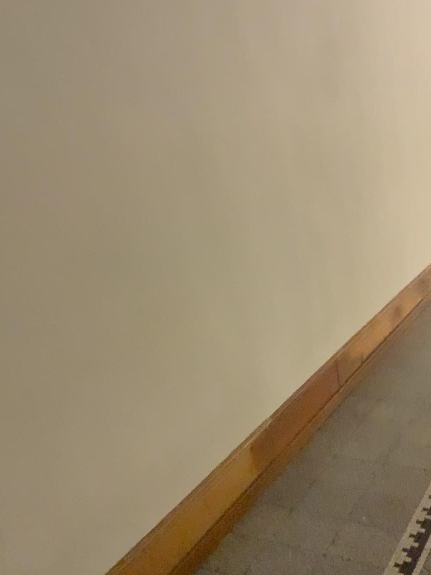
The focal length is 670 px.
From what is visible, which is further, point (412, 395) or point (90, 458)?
point (412, 395)

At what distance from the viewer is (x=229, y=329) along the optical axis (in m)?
2.46

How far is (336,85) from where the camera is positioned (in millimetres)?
3298

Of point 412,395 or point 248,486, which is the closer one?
point 248,486

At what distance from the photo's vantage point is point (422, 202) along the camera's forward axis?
4539 millimetres

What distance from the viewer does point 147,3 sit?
2.04 m

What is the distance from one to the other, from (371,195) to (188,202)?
1.77 m

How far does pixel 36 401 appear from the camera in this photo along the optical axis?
167 centimetres

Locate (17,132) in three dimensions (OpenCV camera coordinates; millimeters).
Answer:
(-476, -372, 1612)

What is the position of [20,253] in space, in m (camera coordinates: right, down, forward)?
(-0.47, -0.08, 1.62)

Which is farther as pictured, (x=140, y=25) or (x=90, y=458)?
(x=140, y=25)

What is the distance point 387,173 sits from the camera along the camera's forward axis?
3.92 metres

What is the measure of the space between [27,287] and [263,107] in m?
1.42

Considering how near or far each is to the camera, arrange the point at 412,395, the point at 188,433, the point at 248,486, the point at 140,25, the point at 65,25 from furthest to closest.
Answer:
1. the point at 412,395
2. the point at 248,486
3. the point at 188,433
4. the point at 140,25
5. the point at 65,25

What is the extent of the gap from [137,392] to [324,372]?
4.50ft

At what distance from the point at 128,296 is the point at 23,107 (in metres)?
0.62

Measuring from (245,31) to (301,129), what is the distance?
57 cm

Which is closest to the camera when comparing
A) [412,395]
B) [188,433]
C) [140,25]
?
[140,25]

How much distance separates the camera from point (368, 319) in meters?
3.73

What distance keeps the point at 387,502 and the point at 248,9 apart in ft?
6.20

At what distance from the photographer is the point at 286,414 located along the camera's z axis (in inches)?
111

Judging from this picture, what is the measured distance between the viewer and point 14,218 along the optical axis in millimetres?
1604

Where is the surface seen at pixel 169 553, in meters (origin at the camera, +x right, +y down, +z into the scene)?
(-0.15, 0.84, 2.10)
